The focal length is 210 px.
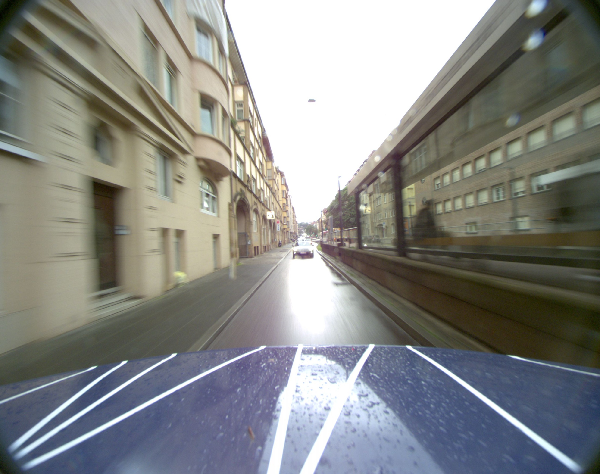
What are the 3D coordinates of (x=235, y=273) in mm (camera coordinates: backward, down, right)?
(-10457, 1675, -3250)

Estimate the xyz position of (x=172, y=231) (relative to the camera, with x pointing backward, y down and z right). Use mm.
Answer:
(-6974, -258, -4270)

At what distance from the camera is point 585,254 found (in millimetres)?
1789

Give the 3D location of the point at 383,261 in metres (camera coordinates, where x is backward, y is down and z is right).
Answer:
(-5.84, 0.61, 2.29)

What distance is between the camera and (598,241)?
5.60 ft

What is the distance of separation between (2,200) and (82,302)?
1.92m

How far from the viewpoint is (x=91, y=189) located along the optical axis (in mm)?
4686

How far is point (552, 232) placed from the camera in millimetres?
1893

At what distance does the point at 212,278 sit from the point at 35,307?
5.87 m

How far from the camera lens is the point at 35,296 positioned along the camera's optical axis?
10.6ft

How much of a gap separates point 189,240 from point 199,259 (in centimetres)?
107

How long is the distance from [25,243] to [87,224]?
4.16ft

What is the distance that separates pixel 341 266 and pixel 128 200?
351 inches

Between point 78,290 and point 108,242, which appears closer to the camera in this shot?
point 78,290

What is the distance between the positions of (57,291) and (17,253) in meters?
0.76

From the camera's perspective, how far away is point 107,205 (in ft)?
16.9

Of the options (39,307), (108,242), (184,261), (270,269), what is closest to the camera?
(39,307)

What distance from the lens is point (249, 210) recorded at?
55.7 ft

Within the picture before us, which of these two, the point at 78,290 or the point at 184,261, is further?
the point at 184,261

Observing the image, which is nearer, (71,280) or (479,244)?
(71,280)

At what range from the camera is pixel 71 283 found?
12.1 ft

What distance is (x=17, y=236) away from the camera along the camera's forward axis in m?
3.20

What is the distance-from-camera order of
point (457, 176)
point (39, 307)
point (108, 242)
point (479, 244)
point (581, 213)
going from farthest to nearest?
1. point (457, 176)
2. point (479, 244)
3. point (108, 242)
4. point (39, 307)
5. point (581, 213)
